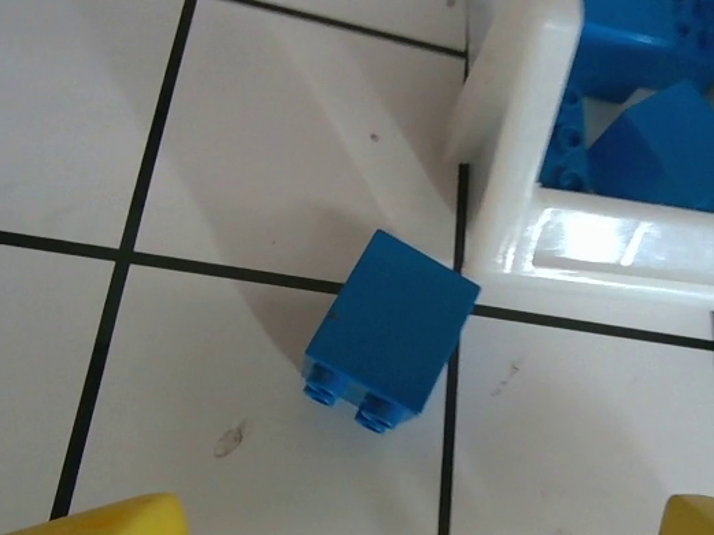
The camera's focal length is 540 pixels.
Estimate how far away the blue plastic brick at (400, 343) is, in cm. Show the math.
Actual size ≈ 3.1 cm
Opposite edges: (332, 306), (442, 367)
Size in the image = √((442 − 332)² + (367 − 306)²) = 126 px
Distance from the camera = focal length × actual size / size in the image = 540 × 3.1 / 126 = 13.3 cm
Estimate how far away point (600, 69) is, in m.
0.192
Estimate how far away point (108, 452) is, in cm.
14.0
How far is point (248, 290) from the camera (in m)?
0.160
